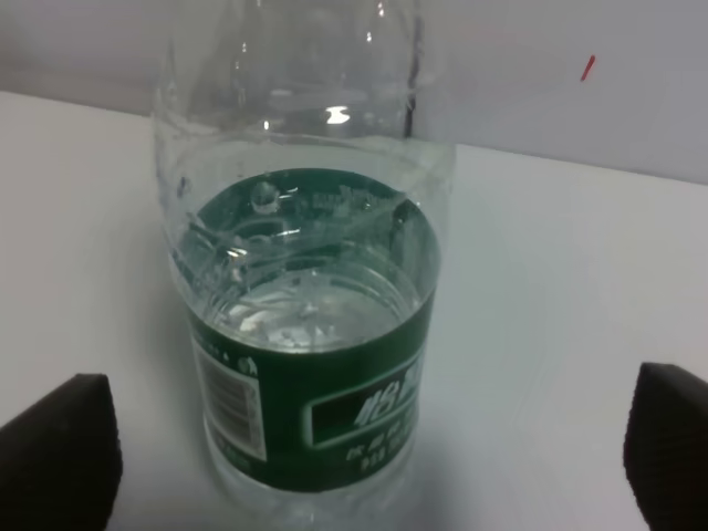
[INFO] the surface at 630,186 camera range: 12.4 inches
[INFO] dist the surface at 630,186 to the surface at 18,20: 12.5 inches
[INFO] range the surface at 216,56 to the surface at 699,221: 9.3 inches
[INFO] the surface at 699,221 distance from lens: 11.6 inches
